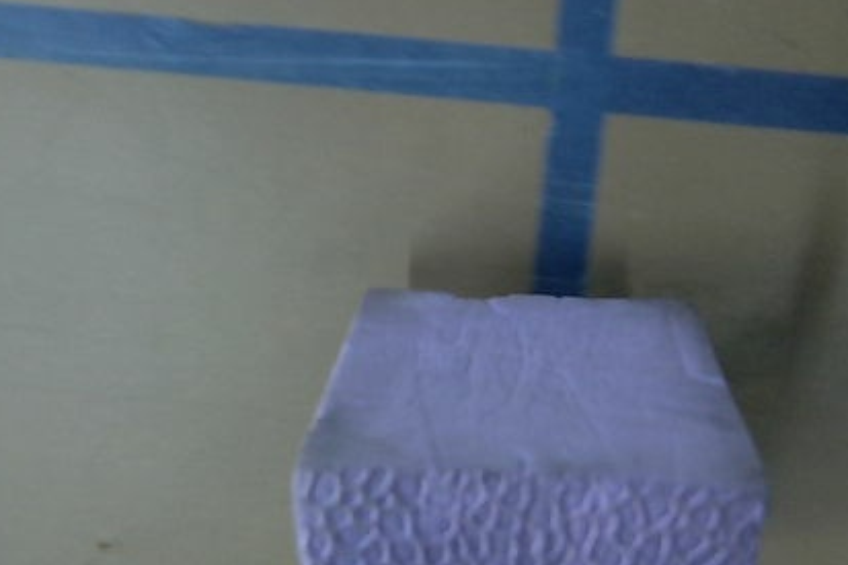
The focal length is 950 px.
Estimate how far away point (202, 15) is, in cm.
17.2
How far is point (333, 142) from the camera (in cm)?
17.8
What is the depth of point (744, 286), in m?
0.18
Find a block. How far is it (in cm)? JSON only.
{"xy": [528, 496], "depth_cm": 11.9}
